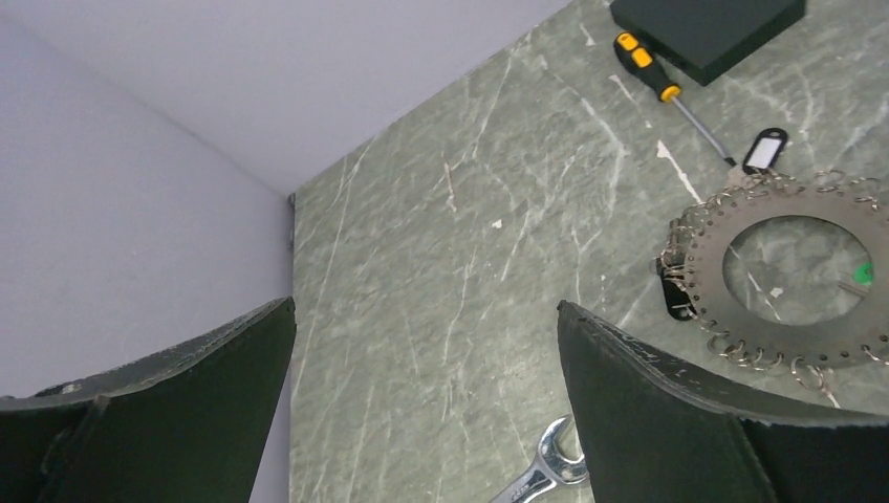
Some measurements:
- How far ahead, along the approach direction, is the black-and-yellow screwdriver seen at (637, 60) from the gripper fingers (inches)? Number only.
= 14.3
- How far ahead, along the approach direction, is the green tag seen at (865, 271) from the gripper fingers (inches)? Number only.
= 4.2
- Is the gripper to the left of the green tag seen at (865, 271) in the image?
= yes
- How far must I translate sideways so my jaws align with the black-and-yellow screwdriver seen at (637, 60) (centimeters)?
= right by 20.1
